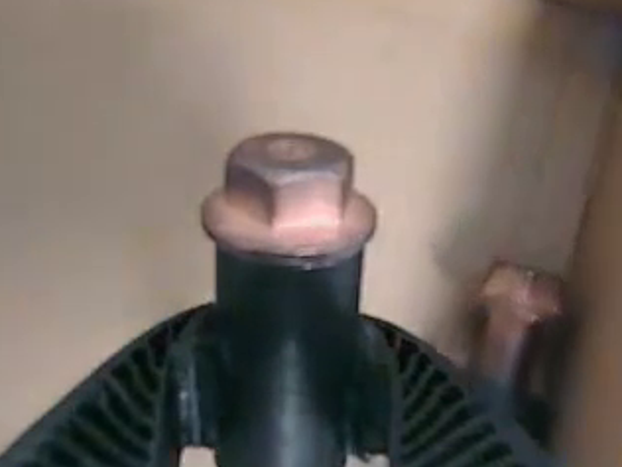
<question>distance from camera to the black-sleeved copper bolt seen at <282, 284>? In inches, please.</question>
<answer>4.1 inches</answer>
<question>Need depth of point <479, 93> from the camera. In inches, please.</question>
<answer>7.1 inches</answer>
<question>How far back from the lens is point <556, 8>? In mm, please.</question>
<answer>180 millimeters</answer>
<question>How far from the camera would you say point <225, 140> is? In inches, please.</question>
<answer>7.1 inches</answer>
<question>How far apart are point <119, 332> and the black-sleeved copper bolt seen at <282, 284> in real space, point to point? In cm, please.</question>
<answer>8.2 centimeters</answer>
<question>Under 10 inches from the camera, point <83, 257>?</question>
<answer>yep</answer>
